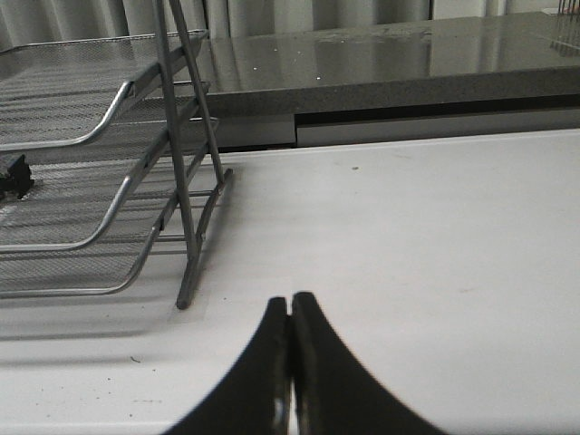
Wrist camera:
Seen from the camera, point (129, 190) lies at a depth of 32.0 centimeters.
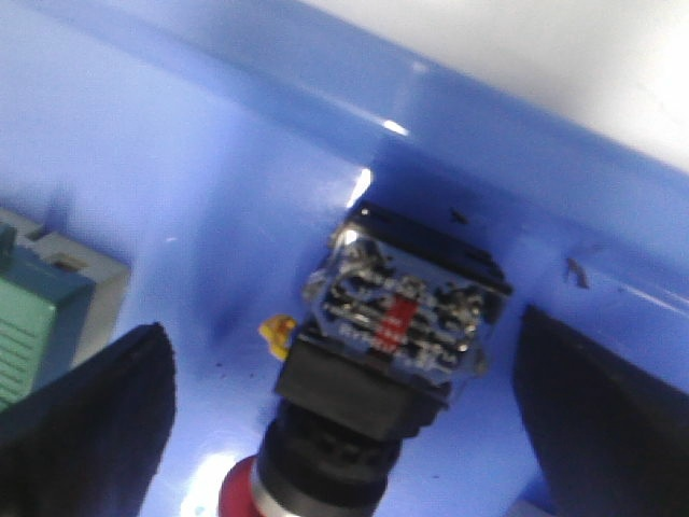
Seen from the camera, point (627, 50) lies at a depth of 11.3 centimeters.
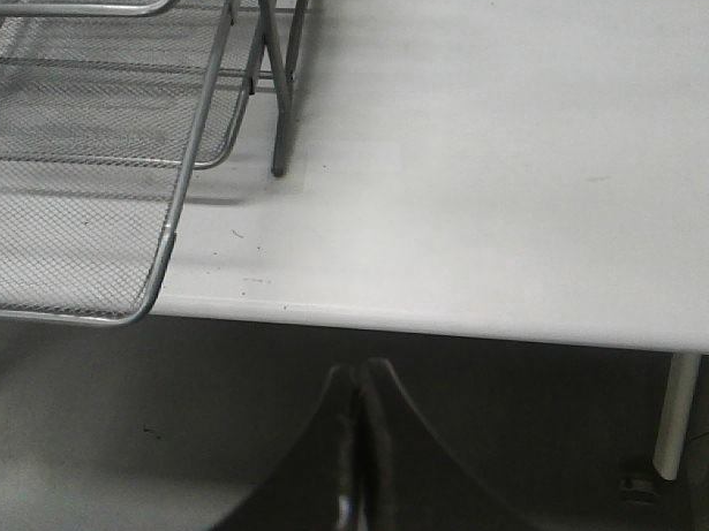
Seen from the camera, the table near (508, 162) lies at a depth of 44.1 centimeters.
